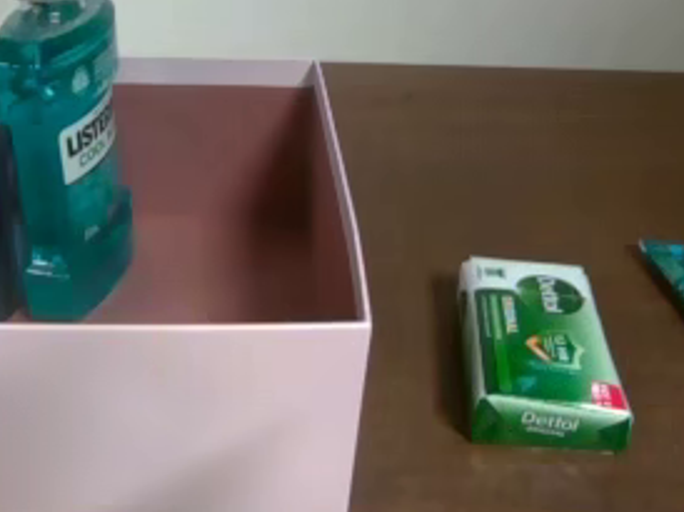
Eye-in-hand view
the green packet breadth - 0.056 m.
estimated depth of the green packet - 0.307 m.
